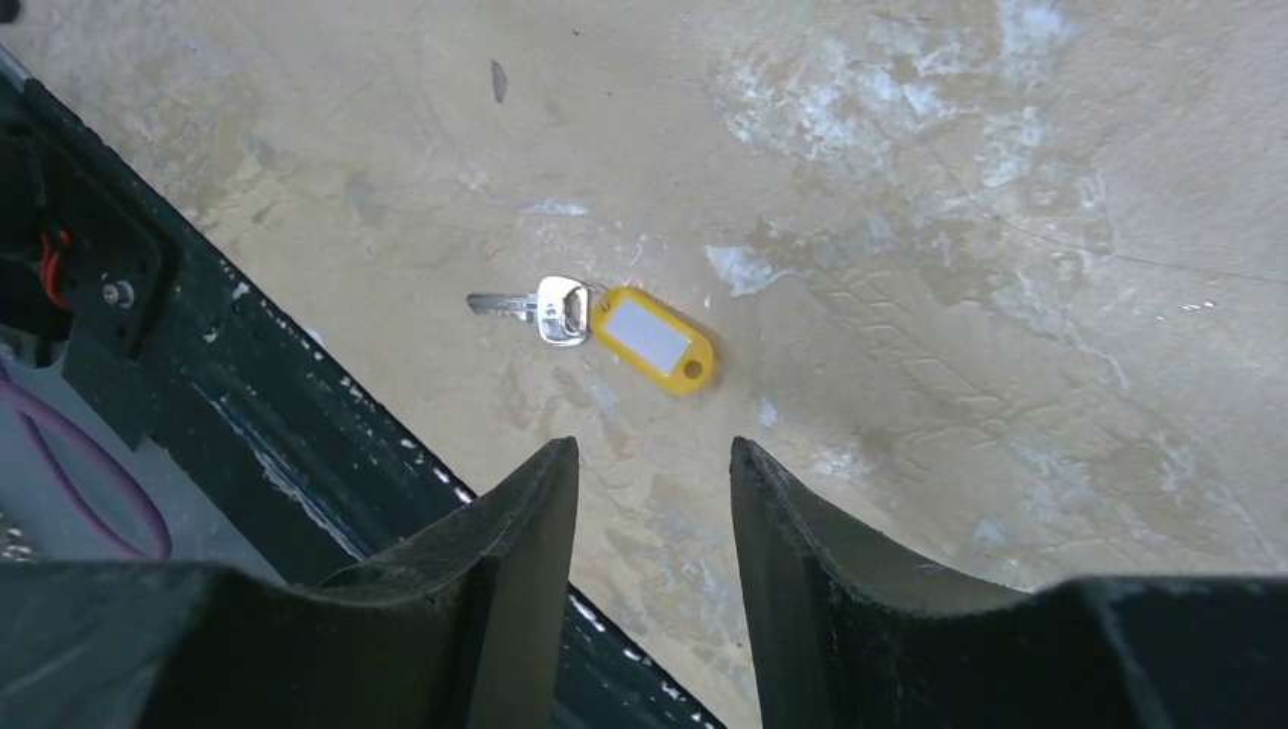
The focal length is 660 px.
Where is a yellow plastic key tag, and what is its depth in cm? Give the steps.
Location: (637, 327)
Opposite edges: (600, 300), (708, 379)
Size in pixels = sqrt((708 - 600)^2 + (379 - 300)^2) = 134 px
True size ≈ 4.7 cm
Distance = focal length * true size / size in pixels = 660 * 4.7 / 134 = 23.1 cm
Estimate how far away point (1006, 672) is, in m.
0.039
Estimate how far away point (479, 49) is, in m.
0.235
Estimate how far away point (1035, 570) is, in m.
0.198
